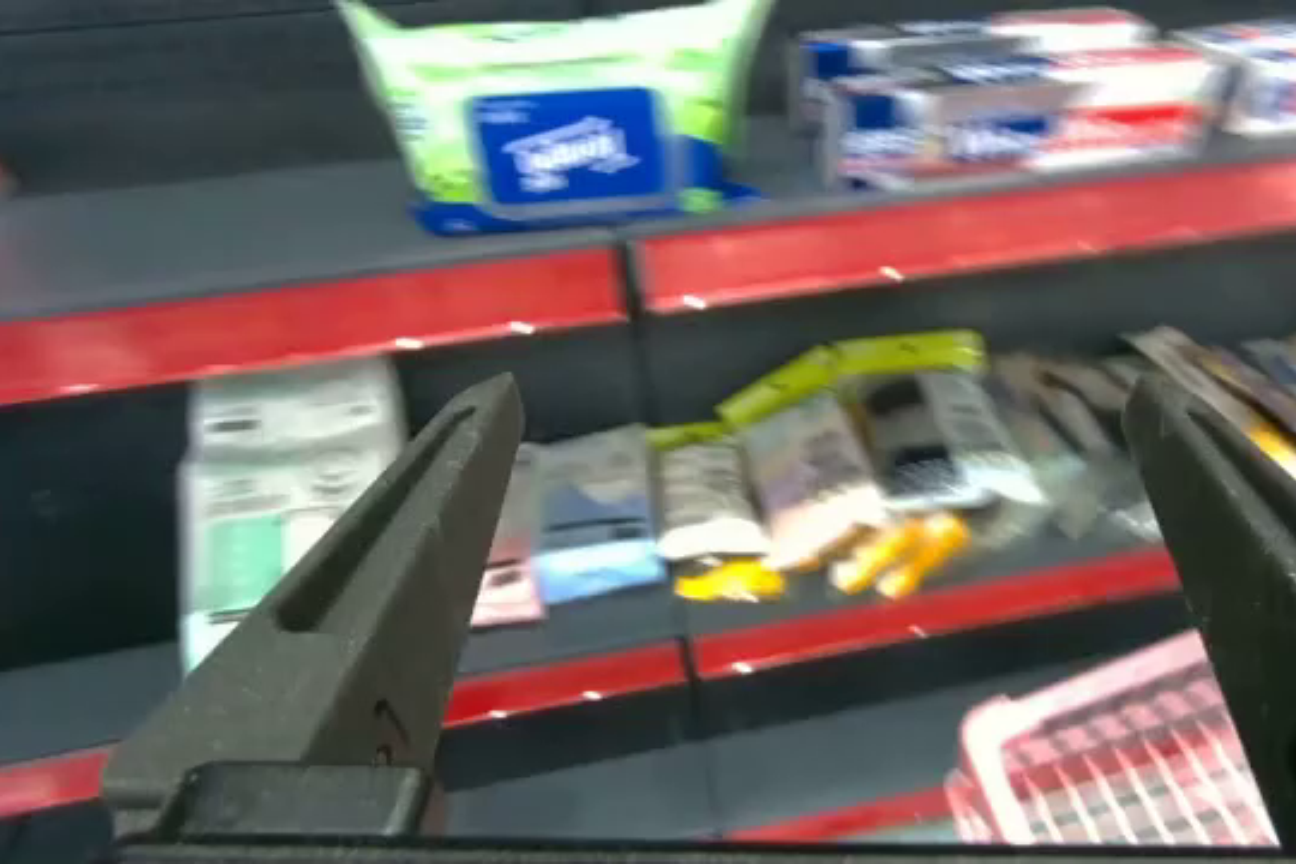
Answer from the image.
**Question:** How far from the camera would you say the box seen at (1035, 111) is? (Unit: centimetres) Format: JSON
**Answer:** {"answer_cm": 45.7}

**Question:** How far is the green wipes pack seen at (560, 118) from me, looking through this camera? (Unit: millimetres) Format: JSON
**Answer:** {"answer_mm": 405}

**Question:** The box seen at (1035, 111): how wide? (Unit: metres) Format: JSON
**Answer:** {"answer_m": 0.063}

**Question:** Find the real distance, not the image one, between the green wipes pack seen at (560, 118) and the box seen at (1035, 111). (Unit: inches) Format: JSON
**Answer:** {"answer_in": 10.7}

